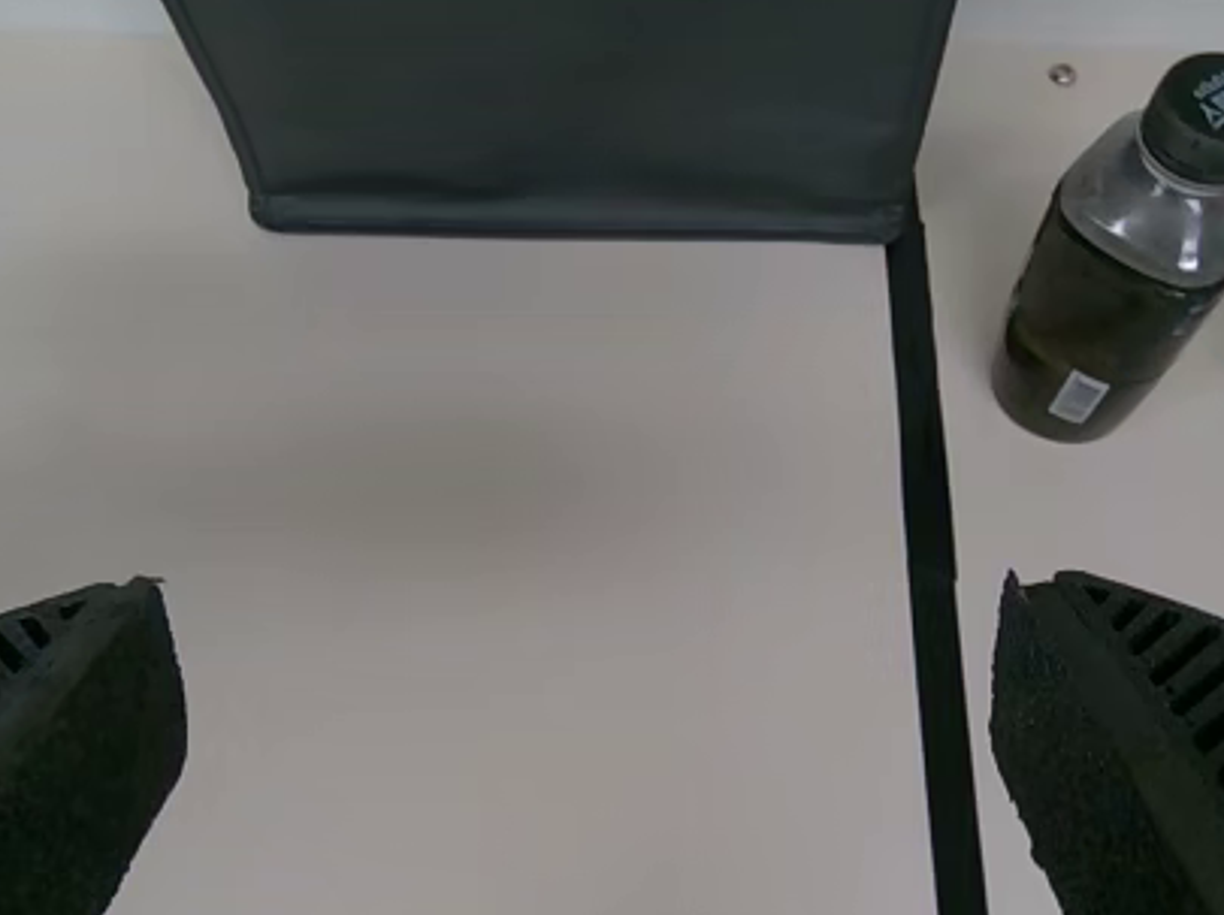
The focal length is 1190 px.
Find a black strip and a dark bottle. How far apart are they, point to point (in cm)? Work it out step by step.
Black strip: pixel (923, 430), depth ≈ 50.4 cm
Dark bottle: pixel (1159, 218), depth ≈ 38.9 cm
Difference across the image ≈ 8.1 cm
Depth difference = 50.4 - 38.9 = 11.5 cm
Total distance = √(difference across the image² + depth difference²) = √(8.1² + 11.5²) = 14.1 cm
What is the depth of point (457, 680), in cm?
45.6
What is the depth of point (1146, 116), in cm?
37.9
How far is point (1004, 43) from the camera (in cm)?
60.2
